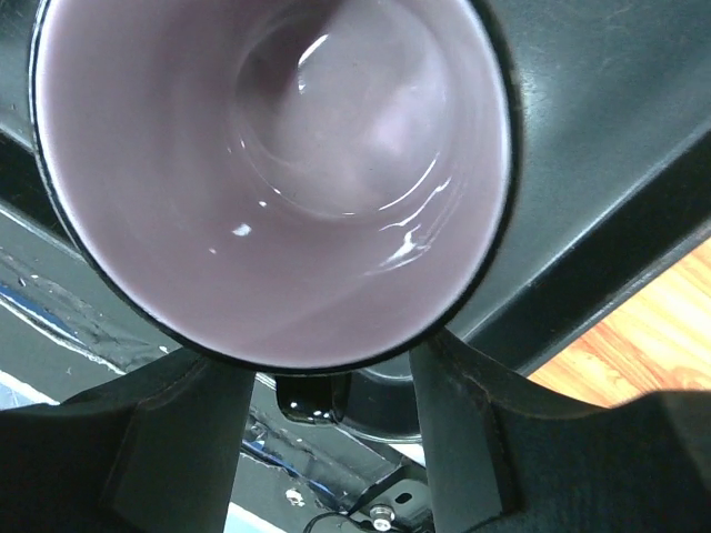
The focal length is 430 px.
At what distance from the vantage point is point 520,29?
0.133 meters

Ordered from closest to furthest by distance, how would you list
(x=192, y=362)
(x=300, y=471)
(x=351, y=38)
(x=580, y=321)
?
(x=192, y=362) < (x=351, y=38) < (x=580, y=321) < (x=300, y=471)

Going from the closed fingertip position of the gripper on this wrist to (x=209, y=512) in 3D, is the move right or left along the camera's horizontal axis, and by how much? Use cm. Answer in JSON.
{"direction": "left", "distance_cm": 2.6}

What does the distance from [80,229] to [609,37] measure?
152 mm

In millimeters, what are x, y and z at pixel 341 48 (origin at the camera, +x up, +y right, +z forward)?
(62, -3, 124)

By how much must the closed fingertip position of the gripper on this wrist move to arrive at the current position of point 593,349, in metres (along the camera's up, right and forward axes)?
(-0.017, 0.108, 0.032)

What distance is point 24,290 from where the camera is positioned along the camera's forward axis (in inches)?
8.30

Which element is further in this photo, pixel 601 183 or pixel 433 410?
pixel 601 183

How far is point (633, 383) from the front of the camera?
186 mm

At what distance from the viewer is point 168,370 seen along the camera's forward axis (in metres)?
0.090

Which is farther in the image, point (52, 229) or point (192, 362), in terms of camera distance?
point (52, 229)

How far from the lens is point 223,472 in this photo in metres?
0.106

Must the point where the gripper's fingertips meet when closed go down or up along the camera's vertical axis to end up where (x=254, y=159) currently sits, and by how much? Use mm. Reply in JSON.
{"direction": "up", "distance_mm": 50}

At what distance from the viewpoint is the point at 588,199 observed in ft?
0.502

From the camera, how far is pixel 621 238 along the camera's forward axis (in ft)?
0.485

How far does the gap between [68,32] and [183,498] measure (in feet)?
0.280

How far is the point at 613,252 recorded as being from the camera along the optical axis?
148 millimetres

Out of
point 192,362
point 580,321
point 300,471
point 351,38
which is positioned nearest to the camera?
point 192,362

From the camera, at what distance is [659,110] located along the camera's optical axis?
13.7 cm

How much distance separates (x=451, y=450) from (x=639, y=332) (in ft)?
0.423

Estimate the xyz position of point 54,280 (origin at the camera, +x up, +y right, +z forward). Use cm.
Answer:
(-0.8, -14.3, 20.6)

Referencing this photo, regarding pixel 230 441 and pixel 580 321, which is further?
pixel 580 321

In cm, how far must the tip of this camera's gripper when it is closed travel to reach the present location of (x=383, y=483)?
13.6

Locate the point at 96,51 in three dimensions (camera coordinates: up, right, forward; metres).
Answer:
(0.038, -0.045, 0.076)

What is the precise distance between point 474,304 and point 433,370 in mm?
78

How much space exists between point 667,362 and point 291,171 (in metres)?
0.172

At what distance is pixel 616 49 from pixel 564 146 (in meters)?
0.031
